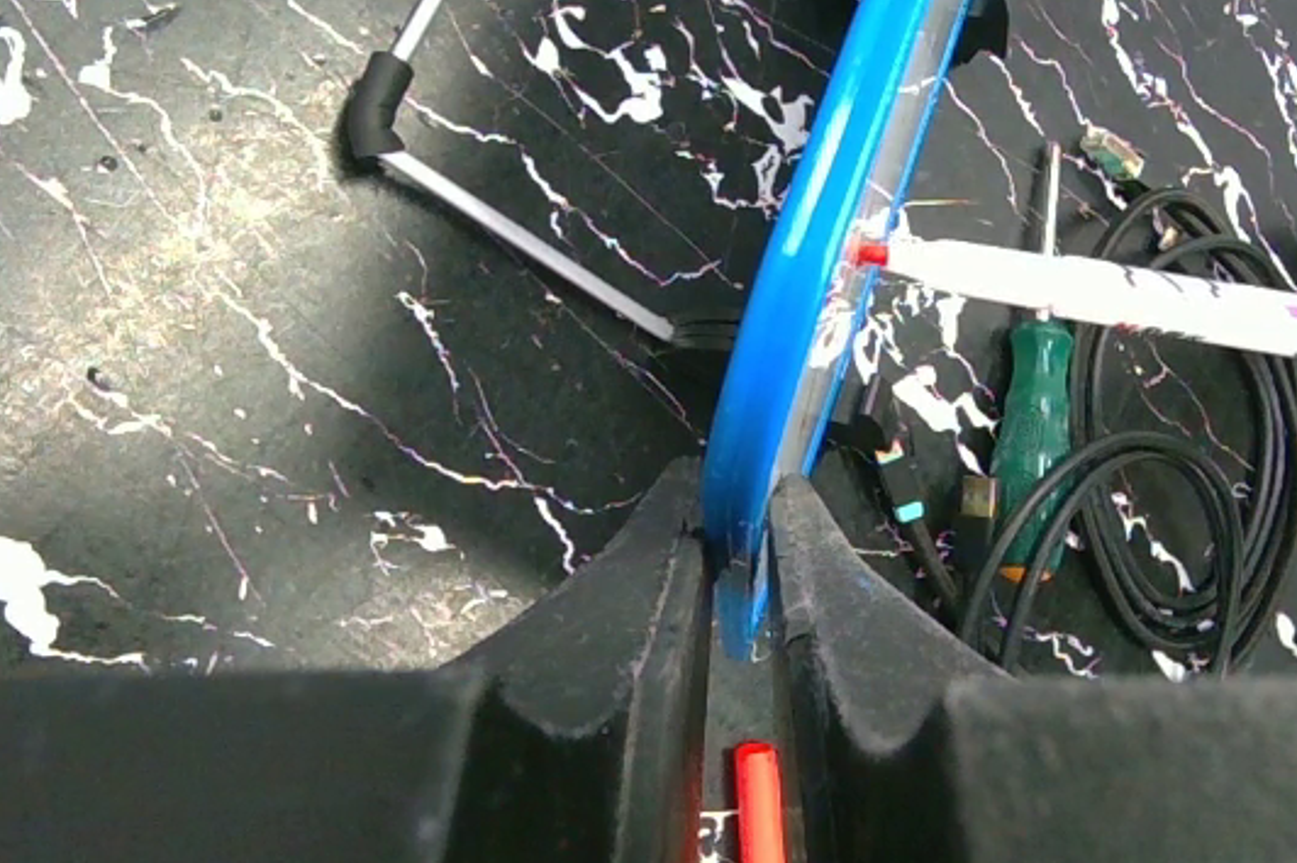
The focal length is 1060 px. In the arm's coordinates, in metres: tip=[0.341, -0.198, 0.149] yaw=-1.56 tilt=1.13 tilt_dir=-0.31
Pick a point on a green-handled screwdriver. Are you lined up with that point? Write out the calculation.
Green-handled screwdriver: pixel (1042, 342)
Spot straight below the gripper: (442, 497)
Gap right in the picture ~ 0.196 m
Gap up in the picture ~ 0.055 m
Picture right, in the arm's axes = (cos(yaw), sin(yaw)) = (cos(-1.56), sin(-1.56)) = (0.011, -1.000)
Picture up, in the arm's axes = (-sin(yaw), cos(yaw)) = (1.000, 0.011)
Move = gap right * picture right + gap up * picture up = 0.196 * (0.011, -1.000) + 0.055 * (1.000, 0.011) = (0.057, -0.195) m
Target = tip + move = (0.341, -0.198) + (0.057, -0.195) = (0.398, -0.393) m
Length of the move = sqrt(0.057**2 + (-0.195)**2) = 0.203 m
Lined up (within 0.02 m)? 0.203 >= 0.02, so no
